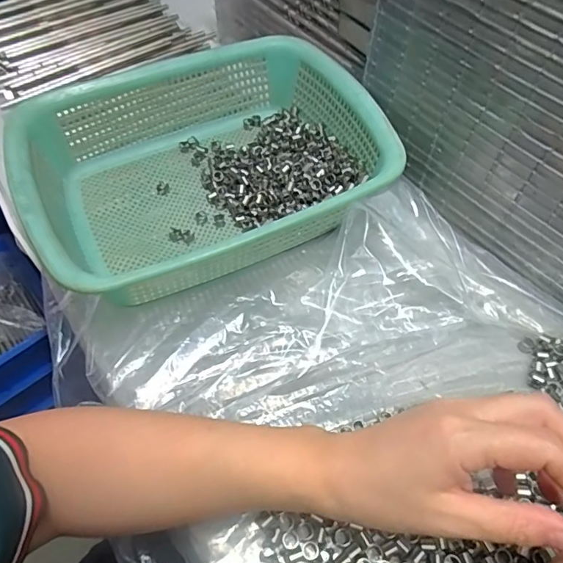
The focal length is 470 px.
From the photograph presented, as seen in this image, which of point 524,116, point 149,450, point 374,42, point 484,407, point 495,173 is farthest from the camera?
point 374,42

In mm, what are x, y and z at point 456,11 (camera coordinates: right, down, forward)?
(119, -184, 322)

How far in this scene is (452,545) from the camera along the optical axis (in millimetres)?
279

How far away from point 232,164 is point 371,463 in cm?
32.6

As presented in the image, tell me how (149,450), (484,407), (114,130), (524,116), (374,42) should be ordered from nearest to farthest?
(484,407) → (149,450) → (524,116) → (374,42) → (114,130)

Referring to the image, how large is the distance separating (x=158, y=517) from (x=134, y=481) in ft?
0.089

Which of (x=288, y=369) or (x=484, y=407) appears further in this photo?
(x=288, y=369)

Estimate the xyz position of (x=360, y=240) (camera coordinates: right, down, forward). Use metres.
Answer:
(0.062, -0.032, 0.371)

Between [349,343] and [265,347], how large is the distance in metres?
0.065

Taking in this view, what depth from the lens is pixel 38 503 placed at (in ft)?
0.901

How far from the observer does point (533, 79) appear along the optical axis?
0.301 meters

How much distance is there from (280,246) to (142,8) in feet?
1.465

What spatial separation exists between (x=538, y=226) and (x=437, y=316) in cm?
10.0

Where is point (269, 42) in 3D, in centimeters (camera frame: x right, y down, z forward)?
(-1.2, -23.6, 47.3)

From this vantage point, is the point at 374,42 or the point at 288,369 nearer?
the point at 288,369

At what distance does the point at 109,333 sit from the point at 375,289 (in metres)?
0.214

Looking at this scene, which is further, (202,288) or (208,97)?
(208,97)

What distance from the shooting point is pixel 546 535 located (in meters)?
0.200

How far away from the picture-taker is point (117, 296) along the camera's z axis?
381 millimetres

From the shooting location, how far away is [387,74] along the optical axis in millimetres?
403

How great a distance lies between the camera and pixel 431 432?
21.4 cm

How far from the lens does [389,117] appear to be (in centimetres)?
43.1

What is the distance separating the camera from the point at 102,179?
0.465 meters
